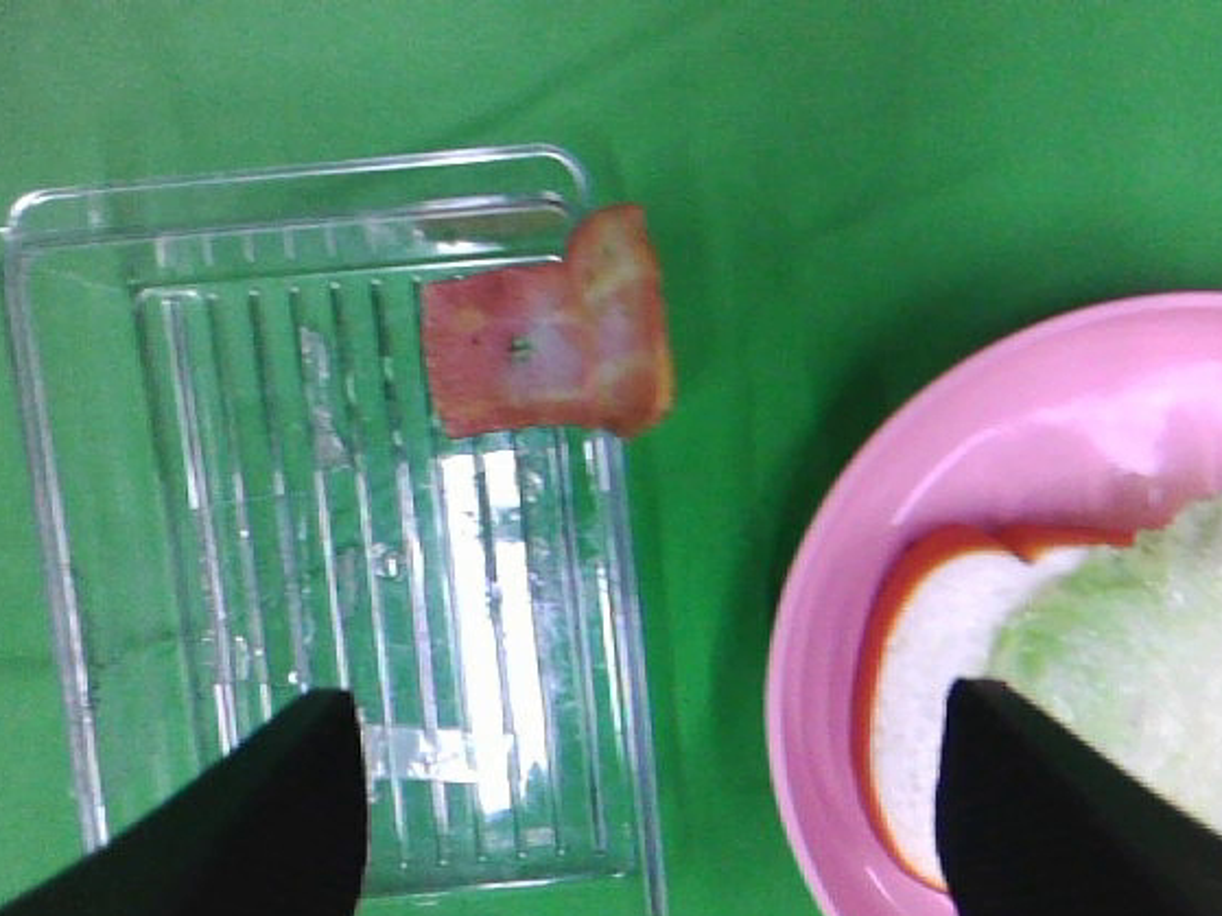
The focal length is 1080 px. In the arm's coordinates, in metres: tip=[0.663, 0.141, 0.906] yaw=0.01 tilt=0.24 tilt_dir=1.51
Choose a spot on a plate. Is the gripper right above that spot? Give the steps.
Plate: pixel (1120, 409)
Going straight down, the gripper lands at: (624, 522)
Gap right in the picture: about 0.129 m
Gap up in the picture: about 0.032 m
Picture right, in the arm's axes = (cos(yaw), sin(yaw)) = (cos(0.01), sin(0.01)) = (1.000, 0.010)
Picture up, in the arm's axes = (-sin(yaw), cos(yaw)) = (-0.010, 1.000)
Move = gap right * picture right + gap up * picture up = 0.129 * (1.000, 0.010) + 0.032 * (-0.010, 1.000) = (0.129, 0.033) m
New position = tip + move = (0.663, 0.141) + (0.129, 0.033) = (0.792, 0.174) m
Length of the move = sqrt(0.129^2 + 0.033^2) = 0.133 m
Lined up (within 0.02 m)? 0.133 >= 0.02, so no
